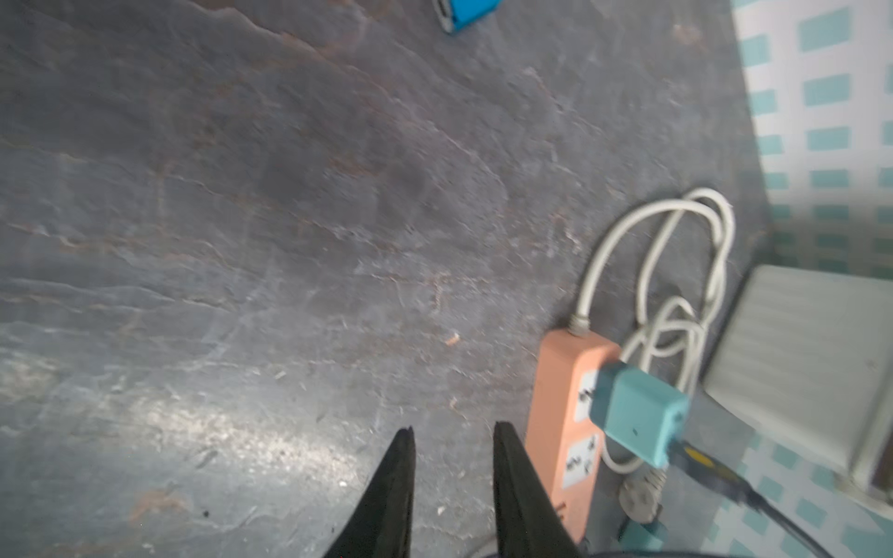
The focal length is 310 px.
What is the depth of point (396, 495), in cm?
7.2
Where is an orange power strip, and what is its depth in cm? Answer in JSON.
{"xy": [565, 442], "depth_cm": 20.7}
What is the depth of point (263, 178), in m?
0.119
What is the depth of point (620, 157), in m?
0.222
